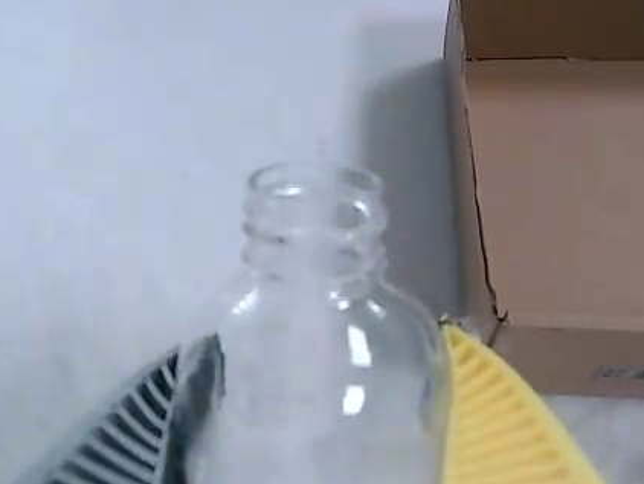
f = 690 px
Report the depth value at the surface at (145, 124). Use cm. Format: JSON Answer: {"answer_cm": 28}
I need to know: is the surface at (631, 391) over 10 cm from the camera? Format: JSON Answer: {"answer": true}
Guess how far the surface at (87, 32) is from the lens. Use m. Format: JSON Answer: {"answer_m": 0.31}
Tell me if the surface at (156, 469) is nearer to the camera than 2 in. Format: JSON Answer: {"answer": false}
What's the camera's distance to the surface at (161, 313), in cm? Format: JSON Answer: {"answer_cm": 23}
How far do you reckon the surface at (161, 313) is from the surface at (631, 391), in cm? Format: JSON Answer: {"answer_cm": 15}
